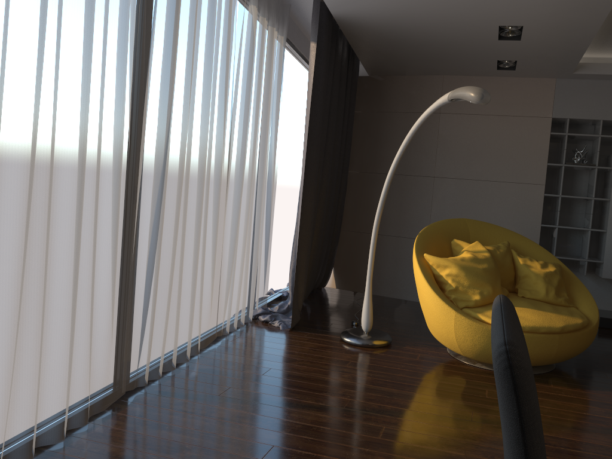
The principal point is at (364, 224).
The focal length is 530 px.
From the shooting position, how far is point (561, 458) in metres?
2.40

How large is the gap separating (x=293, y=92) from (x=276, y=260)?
66.2 inches

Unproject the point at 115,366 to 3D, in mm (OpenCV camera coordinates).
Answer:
(-1191, 683, 2521)

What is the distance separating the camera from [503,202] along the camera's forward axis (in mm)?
5586

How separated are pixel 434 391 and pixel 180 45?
244 cm

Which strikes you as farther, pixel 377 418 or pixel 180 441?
pixel 377 418

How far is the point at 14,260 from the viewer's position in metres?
1.82

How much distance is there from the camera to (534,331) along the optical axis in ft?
11.2

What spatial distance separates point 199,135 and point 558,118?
3853 mm

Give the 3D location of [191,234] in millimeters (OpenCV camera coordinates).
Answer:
(-1039, 62, 3170)

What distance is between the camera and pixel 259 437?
236 centimetres

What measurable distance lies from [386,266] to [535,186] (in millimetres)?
1836

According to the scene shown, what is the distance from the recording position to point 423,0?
3.64 m

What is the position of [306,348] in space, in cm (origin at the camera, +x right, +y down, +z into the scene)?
(-41, 89, 376)

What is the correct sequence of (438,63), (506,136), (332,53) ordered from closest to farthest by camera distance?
(332,53) < (438,63) < (506,136)

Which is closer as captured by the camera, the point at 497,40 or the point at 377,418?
the point at 377,418

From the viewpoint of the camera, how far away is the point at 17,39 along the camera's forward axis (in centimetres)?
179

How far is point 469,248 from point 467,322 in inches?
32.4

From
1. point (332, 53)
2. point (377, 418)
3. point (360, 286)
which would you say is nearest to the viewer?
point (377, 418)

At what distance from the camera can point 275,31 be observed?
4.22 metres

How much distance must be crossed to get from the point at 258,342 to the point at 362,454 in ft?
5.57

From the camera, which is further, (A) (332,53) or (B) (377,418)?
(A) (332,53)

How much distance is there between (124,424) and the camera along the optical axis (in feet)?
7.76
